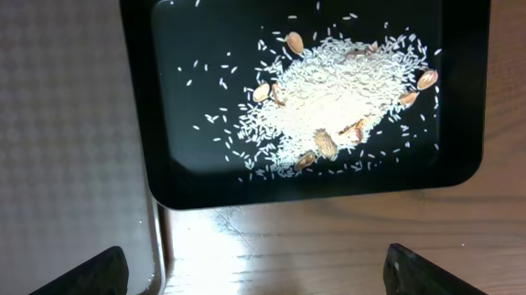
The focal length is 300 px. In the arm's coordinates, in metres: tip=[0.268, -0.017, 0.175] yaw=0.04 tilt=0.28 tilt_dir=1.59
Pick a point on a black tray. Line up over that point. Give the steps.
Black tray: at (177, 33)
Going straight down, the gripper lands at: (249, 171)
Gap right in the image ≈ -0.062 m
Gap up in the image ≈ 0.122 m
Image right, in the arm's axes = (cos(yaw), sin(yaw)) = (cos(0.04), sin(0.04)) = (0.999, 0.040)
Image up, in the arm's axes = (-sin(yaw), cos(yaw)) = (-0.040, 0.999)
Move = gap right × image right + gap up × image up = -0.062 × (0.999, 0.040) + 0.122 × (-0.040, 0.999) = (-0.067, 0.119) m
Goal = tip + move = (0.268, -0.017) + (-0.067, 0.119) = (0.201, 0.102) m
Distance to move = √((-0.067)² + 0.119²) = 0.137 m
Lined up already (within 0.02 m)? 0.137 ≥ 0.02, so no
